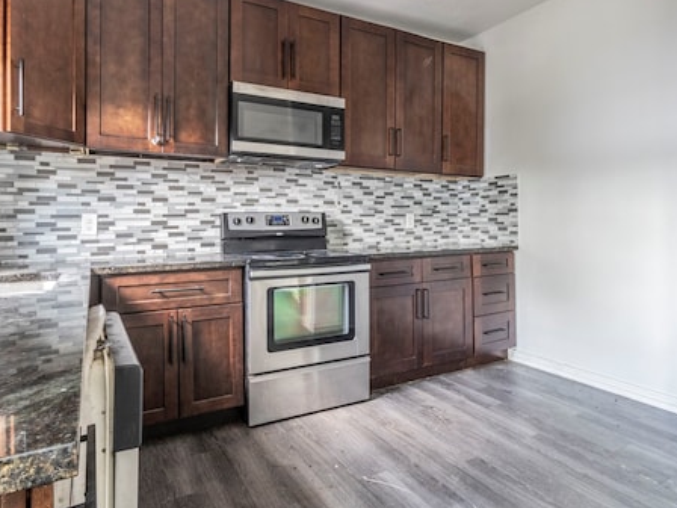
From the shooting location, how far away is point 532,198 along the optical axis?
3328 mm

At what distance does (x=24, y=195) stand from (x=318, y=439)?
1.95 metres

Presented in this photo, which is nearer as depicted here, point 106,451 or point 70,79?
point 106,451

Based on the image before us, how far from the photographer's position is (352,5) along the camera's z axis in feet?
10.2

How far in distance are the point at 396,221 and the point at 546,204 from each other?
1.09m

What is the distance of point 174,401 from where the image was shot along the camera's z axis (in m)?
2.34

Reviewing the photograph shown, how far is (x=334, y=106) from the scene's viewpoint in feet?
9.37

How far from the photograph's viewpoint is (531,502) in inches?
70.4

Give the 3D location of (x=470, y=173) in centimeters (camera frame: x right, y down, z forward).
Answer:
(105, -65, 360)

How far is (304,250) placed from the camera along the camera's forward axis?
311 centimetres

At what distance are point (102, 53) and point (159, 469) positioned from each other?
2.01 metres

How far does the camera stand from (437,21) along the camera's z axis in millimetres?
3409

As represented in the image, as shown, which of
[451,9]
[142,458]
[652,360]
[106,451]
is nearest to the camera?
[106,451]

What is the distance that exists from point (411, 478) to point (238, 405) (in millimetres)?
1013

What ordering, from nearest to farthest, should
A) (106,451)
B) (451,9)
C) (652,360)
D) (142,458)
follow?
(106,451) → (142,458) → (652,360) → (451,9)

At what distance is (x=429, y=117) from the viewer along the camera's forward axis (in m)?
3.36

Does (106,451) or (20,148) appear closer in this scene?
(106,451)

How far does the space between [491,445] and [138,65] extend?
261cm

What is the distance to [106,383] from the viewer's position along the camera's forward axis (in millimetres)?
923

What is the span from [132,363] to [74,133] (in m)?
1.73

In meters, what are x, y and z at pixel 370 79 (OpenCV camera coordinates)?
(0.22, -1.19, 3.08)

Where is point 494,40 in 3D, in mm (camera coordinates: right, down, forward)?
(1235, -1690, 3530)

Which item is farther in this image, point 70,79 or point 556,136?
point 556,136
